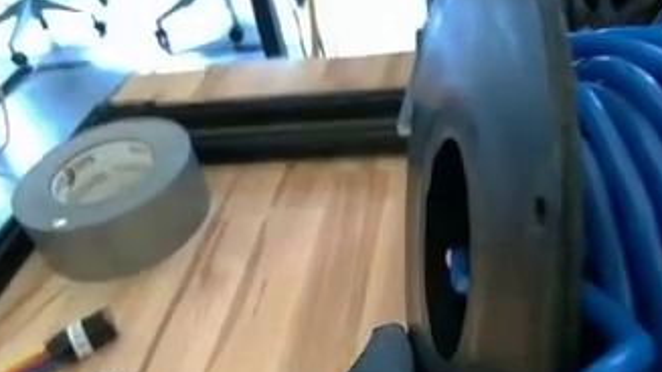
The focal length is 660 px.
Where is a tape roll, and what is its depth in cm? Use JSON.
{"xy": [112, 197], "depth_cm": 45.7}
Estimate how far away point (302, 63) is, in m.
0.644
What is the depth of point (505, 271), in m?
0.065
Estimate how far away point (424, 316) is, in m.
0.096
